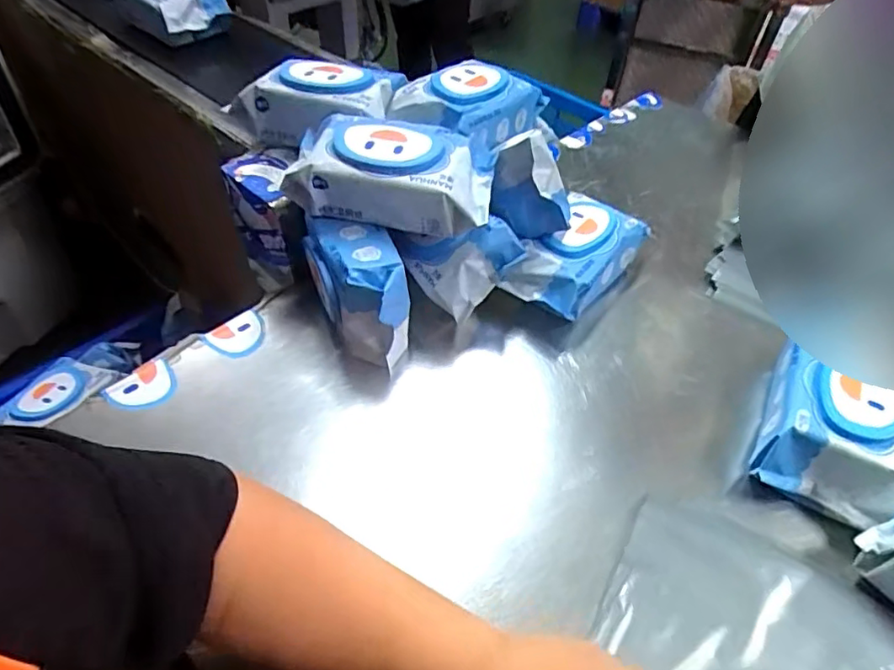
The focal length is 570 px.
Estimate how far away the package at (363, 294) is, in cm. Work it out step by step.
Edges: (333, 219), (390, 372)
Real size ≈ 16.7 cm
Apparent size = √((390 - 333)² + (372 - 219)²) = 163 px
Distance from the camera = focal length × real size / apparent size = 570 × 16.7 / 163 = 58.4 cm
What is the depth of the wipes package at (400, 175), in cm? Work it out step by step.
Edges: (287, 168), (491, 198)
Real size ≈ 20.9 cm
Apparent size = √((491 - 287)² + (198 - 168)²) = 206 px
Distance from the camera = focal length × real size / apparent size = 570 × 20.9 / 206 = 57.8 cm
